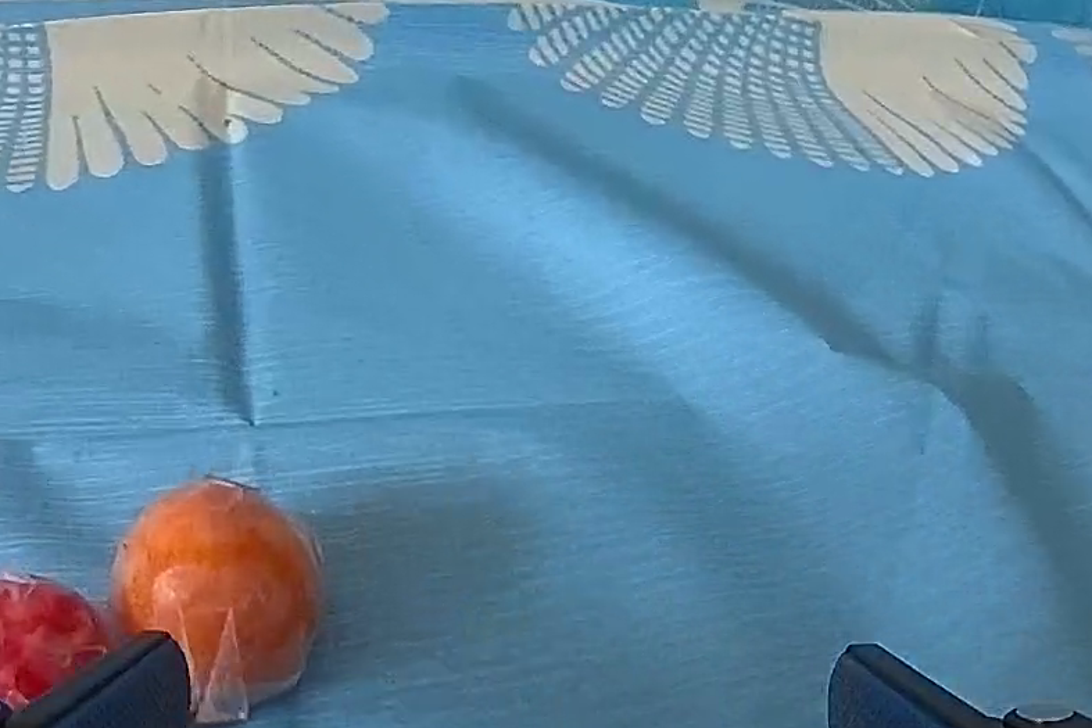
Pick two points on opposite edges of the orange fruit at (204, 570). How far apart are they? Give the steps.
Actual size ≈ 3.9 cm
Opposite edges: (150, 505), (296, 679)
Size in pixels = √((296 − 150)² + (679 − 505)²) = 227 px
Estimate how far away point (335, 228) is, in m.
0.278
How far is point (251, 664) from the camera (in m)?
0.164
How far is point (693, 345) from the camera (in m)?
0.255
